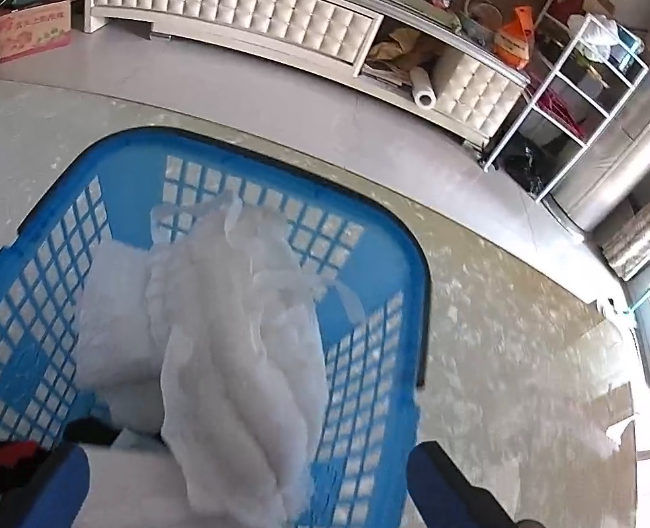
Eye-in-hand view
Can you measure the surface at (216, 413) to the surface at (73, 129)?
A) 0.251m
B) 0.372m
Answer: B) 0.372m
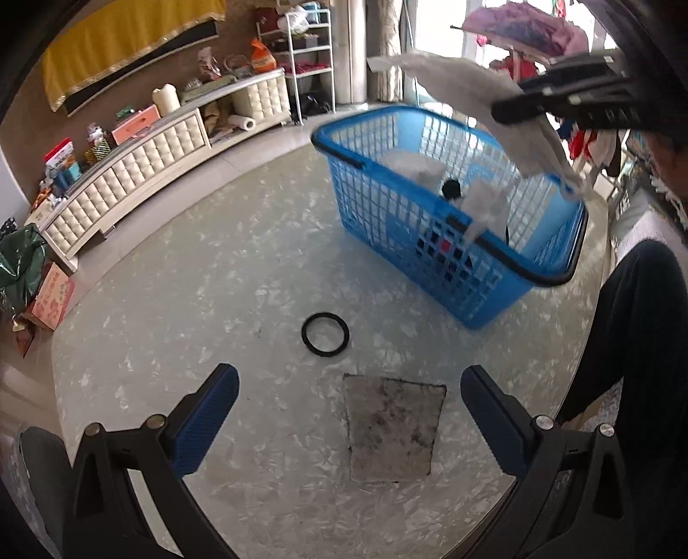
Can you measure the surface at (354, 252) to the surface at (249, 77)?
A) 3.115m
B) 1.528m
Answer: B) 1.528m
